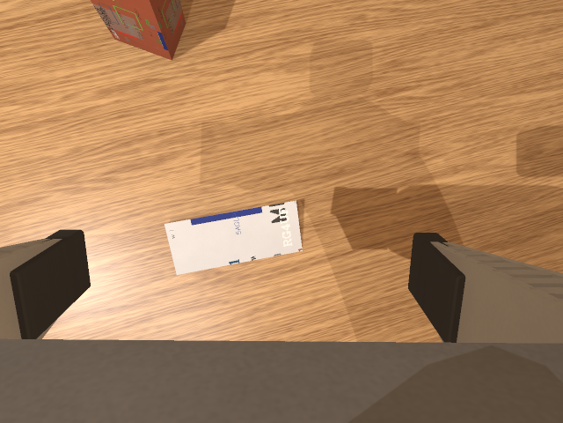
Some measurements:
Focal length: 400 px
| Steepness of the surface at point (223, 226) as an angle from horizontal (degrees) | 22° |
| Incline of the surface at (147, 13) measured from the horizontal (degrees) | 90° |
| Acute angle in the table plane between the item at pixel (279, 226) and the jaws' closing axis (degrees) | 11° |
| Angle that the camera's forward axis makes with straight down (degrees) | 7° |
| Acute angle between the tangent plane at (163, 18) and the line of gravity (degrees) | 0° |
